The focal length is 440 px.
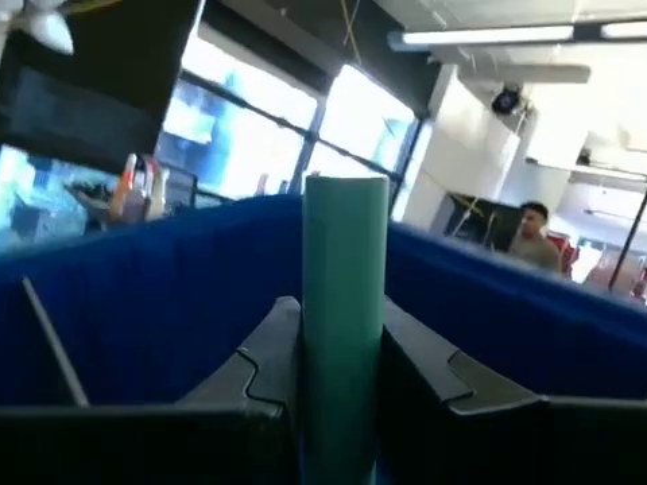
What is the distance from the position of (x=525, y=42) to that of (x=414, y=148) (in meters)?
1.494

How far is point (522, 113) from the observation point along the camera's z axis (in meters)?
4.364

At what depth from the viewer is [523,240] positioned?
8.377 ft

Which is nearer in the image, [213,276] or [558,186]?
[213,276]

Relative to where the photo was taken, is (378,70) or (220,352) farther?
(378,70)

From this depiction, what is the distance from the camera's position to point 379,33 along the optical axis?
12.304 ft

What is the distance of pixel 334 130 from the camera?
3.931 meters

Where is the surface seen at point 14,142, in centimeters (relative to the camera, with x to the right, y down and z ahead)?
(-182.1, -59.2, 245.7)

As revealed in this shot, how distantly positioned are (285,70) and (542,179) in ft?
8.753

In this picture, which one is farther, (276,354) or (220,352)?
(220,352)

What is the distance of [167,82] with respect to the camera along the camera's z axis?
2881mm

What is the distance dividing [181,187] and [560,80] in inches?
123.99

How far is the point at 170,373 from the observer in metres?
0.317

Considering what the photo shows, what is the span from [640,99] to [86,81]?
13.581ft

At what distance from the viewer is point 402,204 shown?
4149mm

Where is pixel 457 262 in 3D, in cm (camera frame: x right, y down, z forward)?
(7.8, 1.2, 26.4)

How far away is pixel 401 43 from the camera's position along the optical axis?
11.906ft

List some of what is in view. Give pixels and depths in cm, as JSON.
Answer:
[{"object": "teal block", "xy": [345, 271], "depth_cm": 8.1}]
